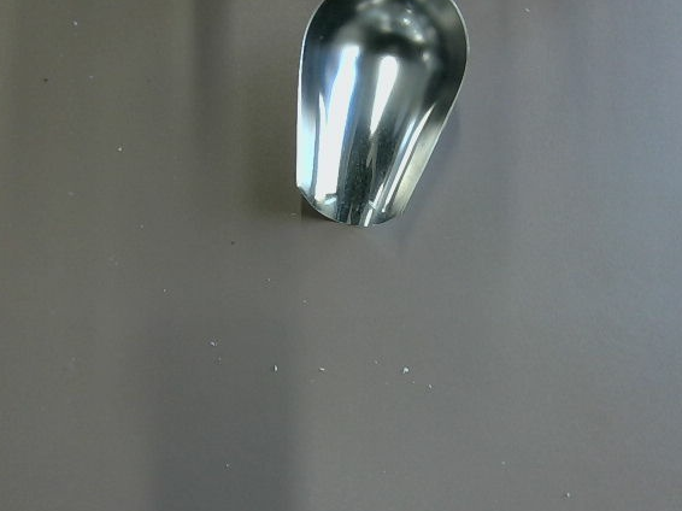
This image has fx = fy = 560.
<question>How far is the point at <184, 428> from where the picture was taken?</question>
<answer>~0.351 meters</answer>
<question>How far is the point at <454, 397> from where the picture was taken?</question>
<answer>~0.349 meters</answer>
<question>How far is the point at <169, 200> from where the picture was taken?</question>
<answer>~0.361 meters</answer>
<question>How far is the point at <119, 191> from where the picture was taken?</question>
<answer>~0.362 meters</answer>
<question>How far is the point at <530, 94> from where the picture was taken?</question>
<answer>~0.361 meters</answer>
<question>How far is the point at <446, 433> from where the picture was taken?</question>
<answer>~0.347 meters</answer>
